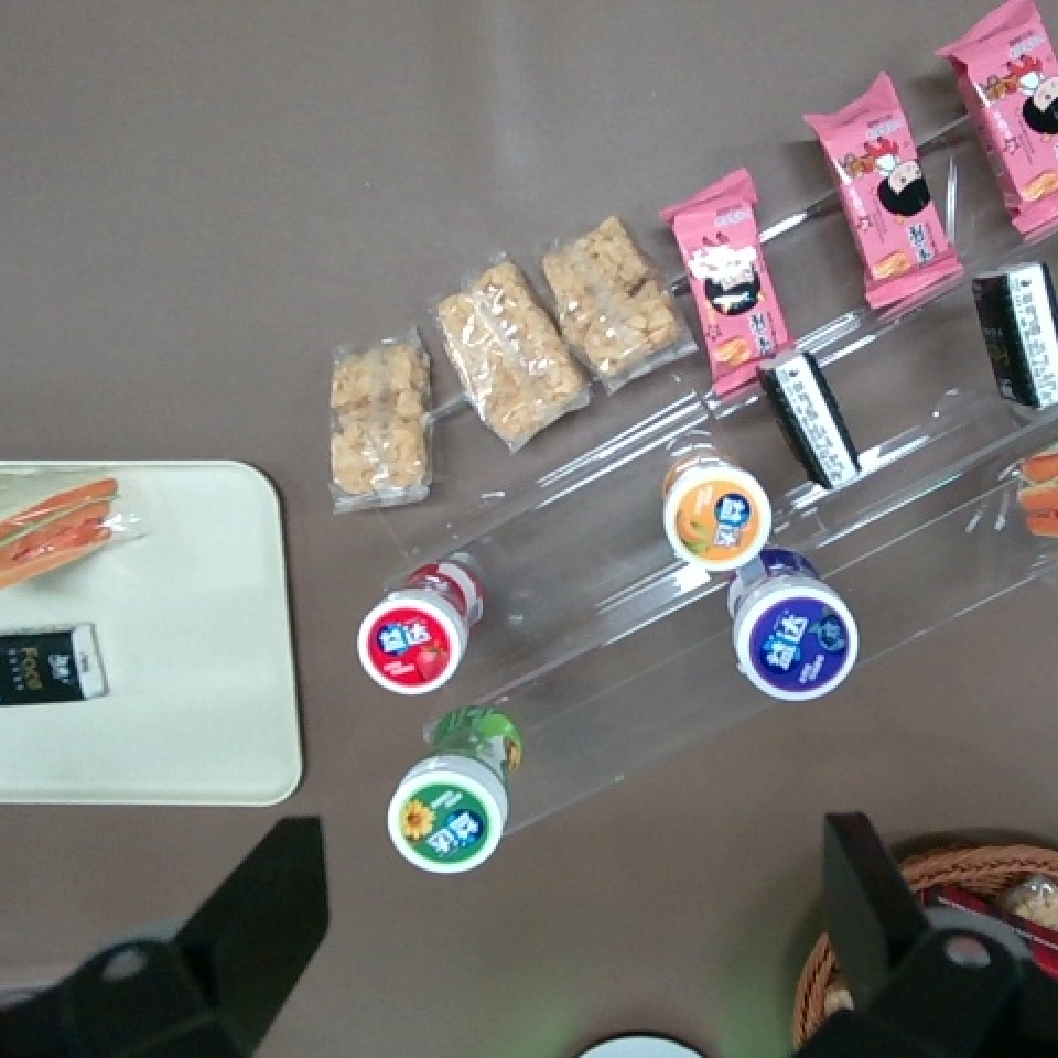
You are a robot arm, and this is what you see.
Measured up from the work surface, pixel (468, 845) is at twenty-three centimetres.
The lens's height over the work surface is sixty centimetres.
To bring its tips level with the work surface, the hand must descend forty-six centimetres.
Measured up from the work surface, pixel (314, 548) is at zero centimetres.
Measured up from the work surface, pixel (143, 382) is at zero centimetres.
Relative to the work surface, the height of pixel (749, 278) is seven centimetres.
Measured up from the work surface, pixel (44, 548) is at five centimetres.
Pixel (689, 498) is seventeen centimetres above the work surface.
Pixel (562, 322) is three centimetres above the work surface.
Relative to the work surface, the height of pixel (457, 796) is twenty-three centimetres.
